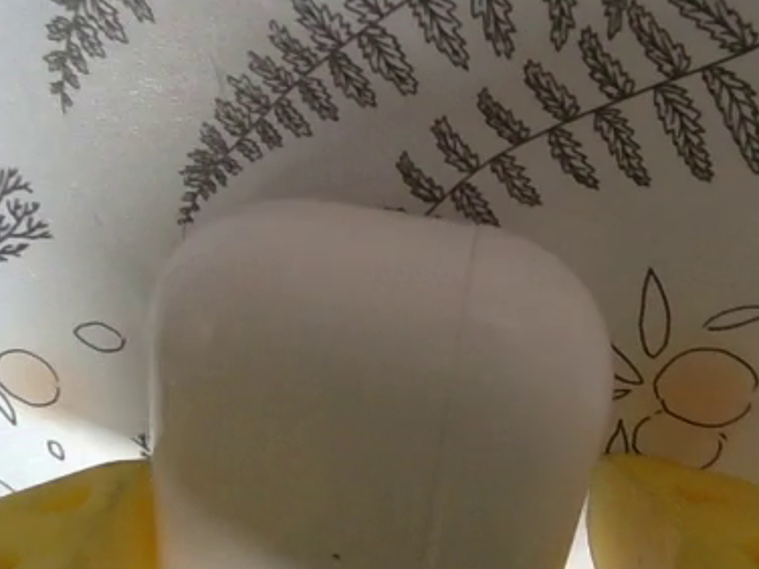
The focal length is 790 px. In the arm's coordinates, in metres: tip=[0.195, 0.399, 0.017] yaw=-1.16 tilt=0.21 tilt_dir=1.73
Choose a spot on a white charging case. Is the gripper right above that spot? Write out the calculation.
White charging case: pixel (378, 384)
Going straight down, the gripper lands at: (379, 493)
Offset right in the picture ≈ 0.003 m
Offset up in the picture ≈ 0.024 m
Picture right, in the arm's axes = (cos(yaw), sin(yaw)) = (cos(-1.16), sin(-1.16)) = (0.399, -0.917)
Picture up, in the arm's axes = (-sin(yaw), cos(yaw)) = (0.917, 0.399)
Move = offset right × picture right + offset up × picture up = 0.003 × (0.399, -0.917) + 0.024 × (0.917, 0.399) = (0.023, 0.007) m
Target = tip + move = (0.195, 0.399) + (0.023, 0.007) = (0.218, 0.406) m
Distance to move = √(0.023² + 0.007²) = 0.024 m
Lined up (within 0.02 m)? 0.024 ≥ 0.02, so no
